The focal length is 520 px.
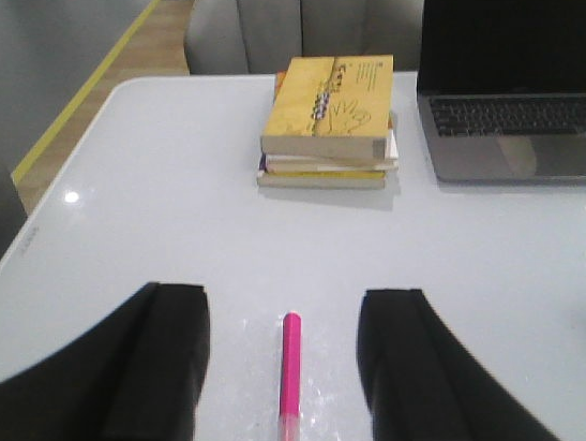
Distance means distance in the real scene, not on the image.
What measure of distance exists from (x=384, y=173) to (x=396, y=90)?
0.242 m

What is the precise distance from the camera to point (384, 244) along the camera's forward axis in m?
0.553

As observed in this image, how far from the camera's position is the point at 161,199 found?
625 mm

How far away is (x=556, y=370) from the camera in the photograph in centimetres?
43.4

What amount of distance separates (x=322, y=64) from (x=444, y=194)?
0.264 m

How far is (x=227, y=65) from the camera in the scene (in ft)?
3.433

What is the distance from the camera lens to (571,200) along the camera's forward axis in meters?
0.593

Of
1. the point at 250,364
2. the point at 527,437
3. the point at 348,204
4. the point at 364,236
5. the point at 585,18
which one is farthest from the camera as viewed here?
the point at 585,18

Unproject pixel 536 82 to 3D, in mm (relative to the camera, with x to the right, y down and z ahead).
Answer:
(348, -198, 756)

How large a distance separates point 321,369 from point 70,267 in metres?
0.282

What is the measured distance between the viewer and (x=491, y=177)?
61.6 cm

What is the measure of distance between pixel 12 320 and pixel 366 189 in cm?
39.5

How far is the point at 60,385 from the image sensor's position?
75mm

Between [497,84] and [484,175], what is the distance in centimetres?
21.4

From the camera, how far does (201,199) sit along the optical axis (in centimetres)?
62.3

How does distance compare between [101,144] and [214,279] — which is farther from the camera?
[101,144]

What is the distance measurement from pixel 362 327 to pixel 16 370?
439 mm

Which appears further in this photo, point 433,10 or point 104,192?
point 433,10

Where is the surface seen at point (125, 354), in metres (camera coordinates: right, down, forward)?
(-0.028, 0.022, 0.089)

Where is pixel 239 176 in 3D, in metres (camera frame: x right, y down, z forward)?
(-0.067, -0.055, 0.653)

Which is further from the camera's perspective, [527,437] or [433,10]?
[433,10]

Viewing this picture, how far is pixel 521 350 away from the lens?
449 mm

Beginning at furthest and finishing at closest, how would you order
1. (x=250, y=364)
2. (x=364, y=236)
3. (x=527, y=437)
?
(x=364, y=236) → (x=250, y=364) → (x=527, y=437)
